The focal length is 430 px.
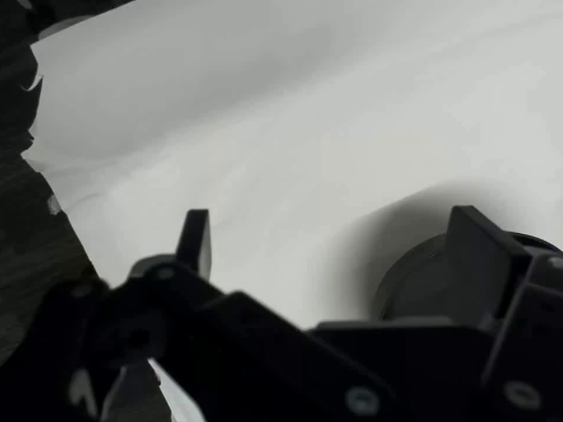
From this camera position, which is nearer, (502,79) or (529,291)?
(529,291)

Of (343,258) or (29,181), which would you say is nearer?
(343,258)

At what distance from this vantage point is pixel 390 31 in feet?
1.120

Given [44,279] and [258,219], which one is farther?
[44,279]

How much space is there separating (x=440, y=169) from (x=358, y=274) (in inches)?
4.43

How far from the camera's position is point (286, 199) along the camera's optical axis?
0.363 m

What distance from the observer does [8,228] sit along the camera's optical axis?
3.644 feet

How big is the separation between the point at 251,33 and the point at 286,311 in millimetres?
233

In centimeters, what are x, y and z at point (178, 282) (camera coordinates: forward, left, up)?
(10.5, 2.5, -1.8)

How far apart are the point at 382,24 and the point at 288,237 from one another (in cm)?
18.6

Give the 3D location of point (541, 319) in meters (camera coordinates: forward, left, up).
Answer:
(0.086, -0.051, -0.021)

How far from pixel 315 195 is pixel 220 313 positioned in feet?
0.921

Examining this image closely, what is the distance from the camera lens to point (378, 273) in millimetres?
377

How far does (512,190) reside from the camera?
373mm

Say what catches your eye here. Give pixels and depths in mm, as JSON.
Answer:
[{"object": "bowl", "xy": [420, 278], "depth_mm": 353}]

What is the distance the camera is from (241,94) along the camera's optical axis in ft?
1.136

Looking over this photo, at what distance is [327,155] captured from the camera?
14.09 inches

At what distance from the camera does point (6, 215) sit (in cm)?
110.4
